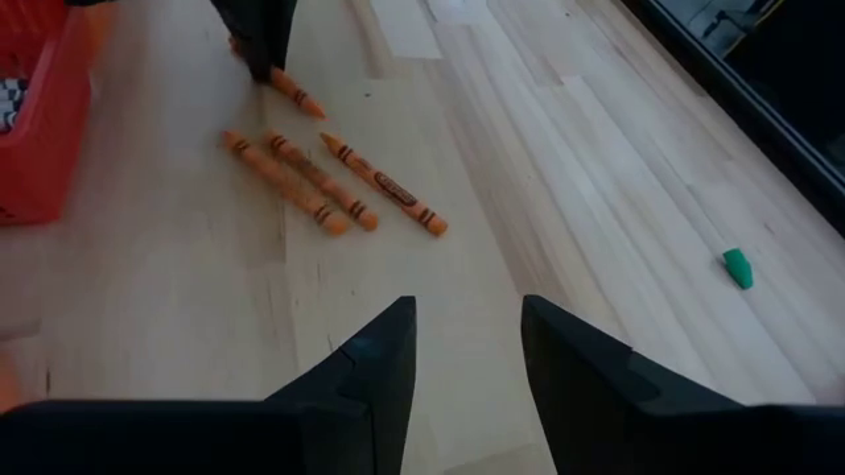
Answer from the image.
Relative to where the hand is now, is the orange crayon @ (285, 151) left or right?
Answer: left
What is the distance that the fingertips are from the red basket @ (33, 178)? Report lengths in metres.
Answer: 0.176 m
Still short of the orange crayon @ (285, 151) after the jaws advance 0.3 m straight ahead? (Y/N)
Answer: N
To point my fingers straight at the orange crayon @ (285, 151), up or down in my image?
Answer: up
